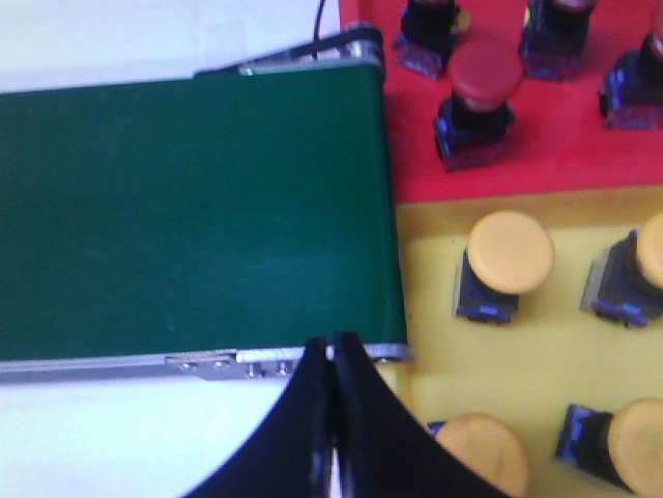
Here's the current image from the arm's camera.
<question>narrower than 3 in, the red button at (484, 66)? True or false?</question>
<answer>True</answer>
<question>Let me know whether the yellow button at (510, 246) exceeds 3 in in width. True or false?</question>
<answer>False</answer>
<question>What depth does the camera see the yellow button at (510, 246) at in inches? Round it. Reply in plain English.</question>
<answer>In camera coordinates, the yellow button at (510, 246) has a depth of 9 in.</answer>
